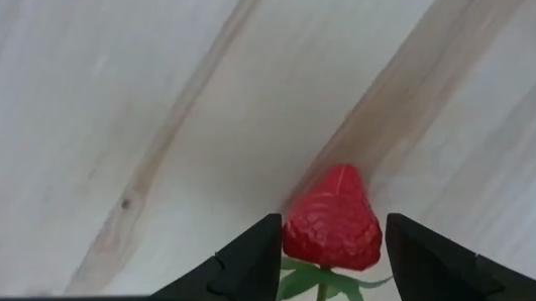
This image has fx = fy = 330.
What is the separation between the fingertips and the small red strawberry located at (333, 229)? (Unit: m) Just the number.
0.017

